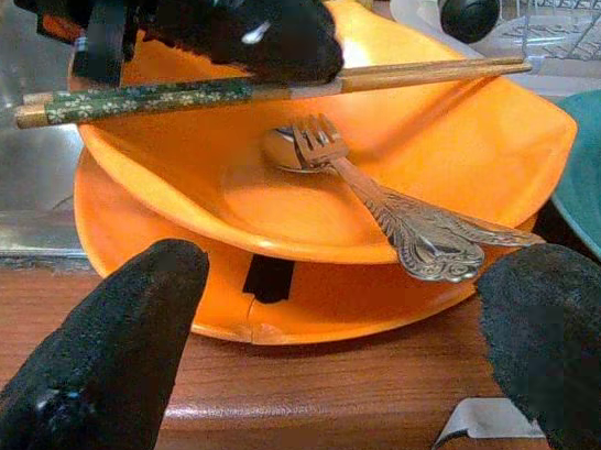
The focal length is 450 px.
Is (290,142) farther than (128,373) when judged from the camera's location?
Yes

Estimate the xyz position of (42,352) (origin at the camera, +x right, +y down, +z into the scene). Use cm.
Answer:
(-3.6, 1.8, 6.4)

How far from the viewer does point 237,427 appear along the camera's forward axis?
148 millimetres

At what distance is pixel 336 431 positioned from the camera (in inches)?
5.99

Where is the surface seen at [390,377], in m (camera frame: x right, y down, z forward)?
(0.032, 0.055, 0.159)

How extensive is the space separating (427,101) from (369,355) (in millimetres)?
140

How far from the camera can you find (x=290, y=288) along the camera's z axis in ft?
0.555

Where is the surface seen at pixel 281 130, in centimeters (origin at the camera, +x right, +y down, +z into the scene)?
(-1.0, -4.9, 23.1)

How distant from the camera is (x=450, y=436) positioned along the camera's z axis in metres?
0.150

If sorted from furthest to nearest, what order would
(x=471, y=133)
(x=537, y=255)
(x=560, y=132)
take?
(x=471, y=133) → (x=560, y=132) → (x=537, y=255)

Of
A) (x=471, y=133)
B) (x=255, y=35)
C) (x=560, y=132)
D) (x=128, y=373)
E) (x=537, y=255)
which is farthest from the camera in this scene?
(x=471, y=133)

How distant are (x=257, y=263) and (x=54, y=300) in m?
0.080

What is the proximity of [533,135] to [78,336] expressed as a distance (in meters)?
0.185

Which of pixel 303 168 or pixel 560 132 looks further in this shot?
pixel 303 168

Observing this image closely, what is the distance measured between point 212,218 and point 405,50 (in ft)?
0.568

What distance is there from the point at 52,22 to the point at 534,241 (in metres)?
0.165

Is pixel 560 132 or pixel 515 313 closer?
pixel 515 313

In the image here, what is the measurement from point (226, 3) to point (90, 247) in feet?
0.323

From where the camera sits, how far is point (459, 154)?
21.0 cm

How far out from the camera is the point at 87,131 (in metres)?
0.146

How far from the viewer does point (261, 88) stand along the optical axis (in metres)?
0.167

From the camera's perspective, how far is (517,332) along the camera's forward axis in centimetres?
8.5

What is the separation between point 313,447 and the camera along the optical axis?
157 mm
